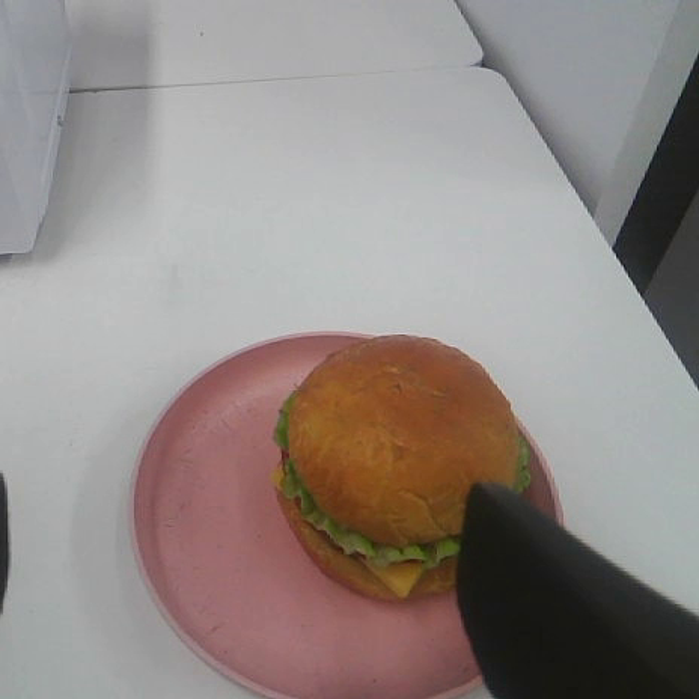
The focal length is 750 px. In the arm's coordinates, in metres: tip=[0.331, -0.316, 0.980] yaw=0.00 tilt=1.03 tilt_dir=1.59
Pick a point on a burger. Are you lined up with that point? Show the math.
Burger: at (399, 460)
Going straight down, the gripper lands: below the image
Offset right in the image ≈ 0.064 m
Offset up in the image ≈ 0.100 m
Image right, in the arm's axes = (cos(yaw), sin(yaw)) = (cos(0.00), sin(0.00)) = (1.000, 0.000)
Image up, in the arm's axes = (-sin(yaw), cos(yaw)) = (0.000, 1.000)
Move = offset right * image right + offset up * image up = 0.064 * (1.000, 0.000) + 0.100 * (0.000, 1.000) = (0.064, 0.100) m
New position = tip + move = (0.331, -0.316) + (0.064, 0.100) = (0.395, -0.216) m
Length of the move = sqrt(0.064^2 + 0.100^2) = 0.119 m
Lined up (within 0.02 m)? 0.119 >= 0.02, so no
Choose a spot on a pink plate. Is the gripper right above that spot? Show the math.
Pink plate: at (213, 528)
Going straight down, the gripper lands: below the image
Offset right in the image ≈ -0.017 m
Offset up in the image ≈ 0.113 m
Image right, in the arm's axes = (cos(yaw), sin(yaw)) = (cos(0.00), sin(0.00)) = (1.000, 0.000)
Image up, in the arm's axes = (-sin(yaw), cos(yaw)) = (0.000, 1.000)
Move = offset right * image right + offset up * image up = -0.017 * (1.000, 0.000) + 0.113 * (0.000, 1.000) = (-0.017, 0.113) m
New position = tip + move = (0.331, -0.316) + (-0.017, 0.113) = (0.314, -0.203) m
Length of the move = sqrt((-0.017)^2 + 0.113^2) = 0.114 m
Lined up (within 0.02 m)? 0.114 >= 0.02, so no
